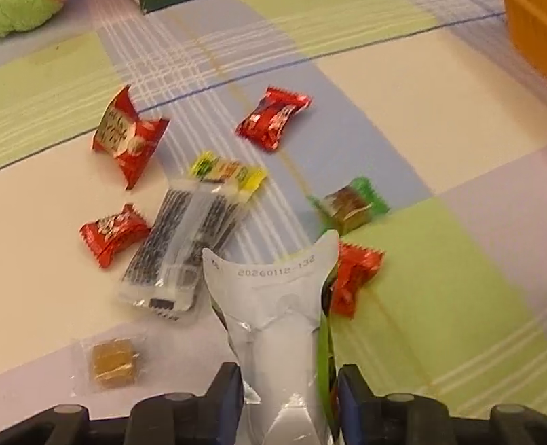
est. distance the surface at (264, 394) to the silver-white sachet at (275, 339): 18 millimeters
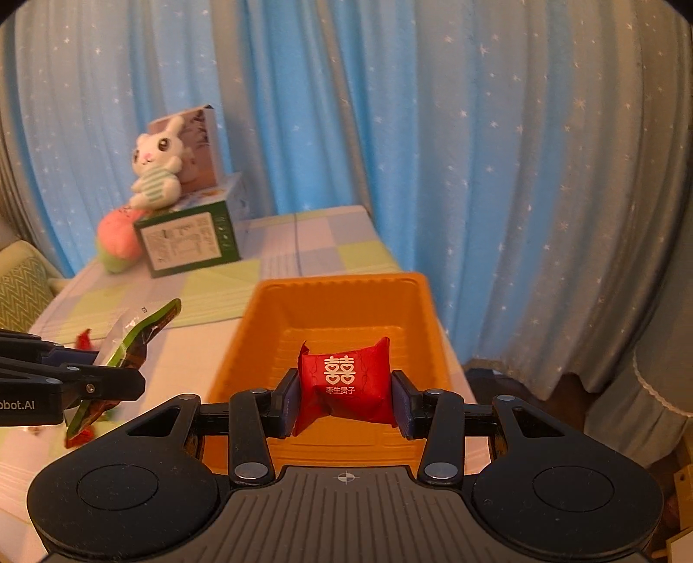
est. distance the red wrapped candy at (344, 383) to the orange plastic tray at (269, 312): 294 millimeters
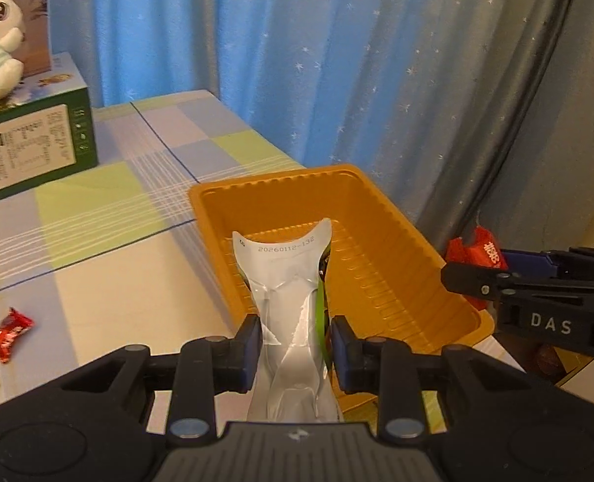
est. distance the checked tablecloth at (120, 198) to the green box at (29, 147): 158 millimeters
